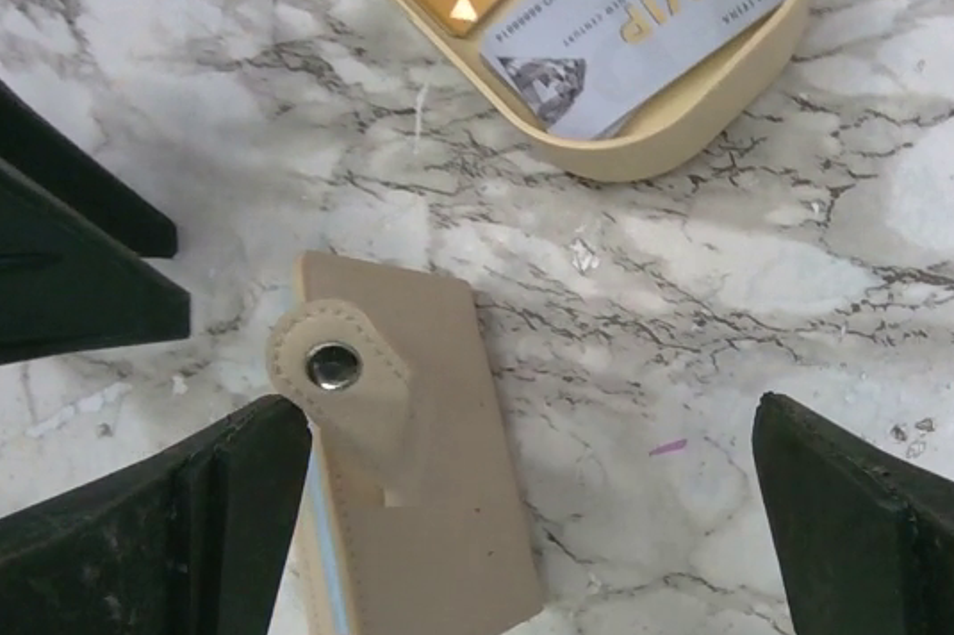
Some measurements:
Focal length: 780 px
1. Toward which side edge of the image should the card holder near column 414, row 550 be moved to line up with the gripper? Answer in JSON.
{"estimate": "right"}
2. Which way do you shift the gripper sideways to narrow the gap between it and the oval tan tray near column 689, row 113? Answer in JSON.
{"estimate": "right"}
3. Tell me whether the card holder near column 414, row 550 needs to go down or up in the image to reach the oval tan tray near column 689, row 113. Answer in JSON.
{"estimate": "up"}
